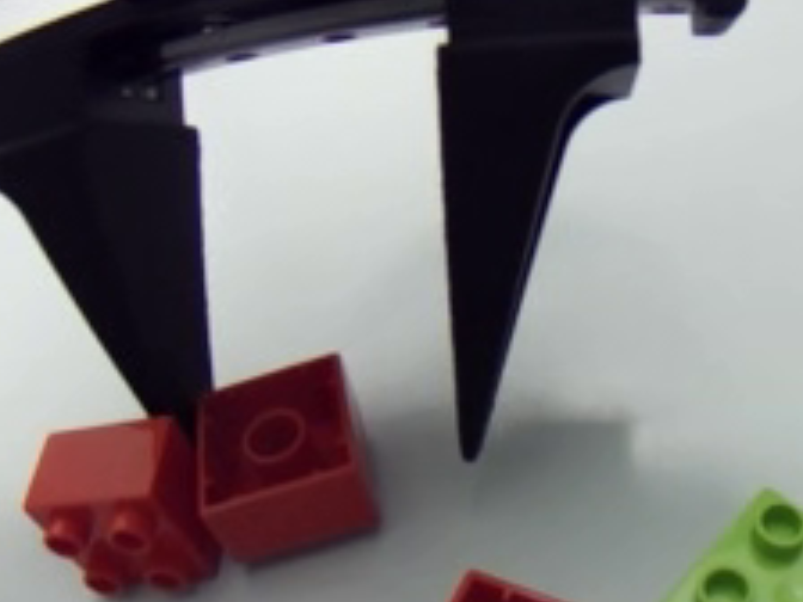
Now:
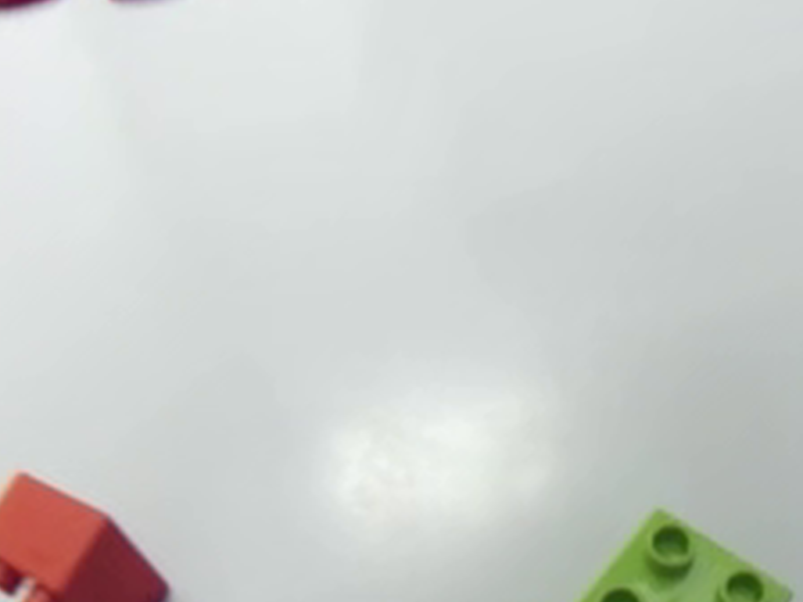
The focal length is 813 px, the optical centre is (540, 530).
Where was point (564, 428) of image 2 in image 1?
[658, 396]
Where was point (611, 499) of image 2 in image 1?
[706, 469]
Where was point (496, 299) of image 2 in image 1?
[587, 269]
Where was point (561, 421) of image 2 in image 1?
[654, 389]
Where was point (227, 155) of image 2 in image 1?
[312, 130]
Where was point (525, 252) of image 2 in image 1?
[616, 225]
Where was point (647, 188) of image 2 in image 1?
[739, 167]
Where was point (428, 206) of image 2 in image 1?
hidden
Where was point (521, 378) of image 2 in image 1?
[613, 345]
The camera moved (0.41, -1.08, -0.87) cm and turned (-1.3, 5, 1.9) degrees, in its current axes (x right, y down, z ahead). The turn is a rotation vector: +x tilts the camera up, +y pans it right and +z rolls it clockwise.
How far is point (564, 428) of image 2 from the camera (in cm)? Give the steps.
In image 1: (658, 396)
Lens distortion: small
With the camera's turn undone = (658, 396) rotated by (1.3, -5, -1.9) degrees = (582, 376)
Parallax in y = 376 - 428 = -52 px
Pixels from centre = 376 - 530 = -154 px
Depth = (focal length * move down - pixels from centre * move ahead) / parallax = (813 * (-1.08) - (-154) * (-0.87)) / (-52) = (-878.04 - 133.98) / (-52) = -1012.02 / (-52) = 19.5 cm
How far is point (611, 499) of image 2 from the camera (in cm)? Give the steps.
In image 1: (706, 469)
Lens distortion: small
With the camera's turn undone = (706, 469) rotated by (1.3, -5, -1.9) degrees = (631, 447)
Parallax in y = 447 - 499 = -52 px
Pixels from centre = 447 - 530 = -83 px
Depth = (focal length * move down - pixels from centre * move ahead) / parallax = (813 * (-1.08) - (-83) * (-0.87)) / (-52) = (-878.04 - 72.21) / (-52) = -950.25 / (-52) = 18.3 cm
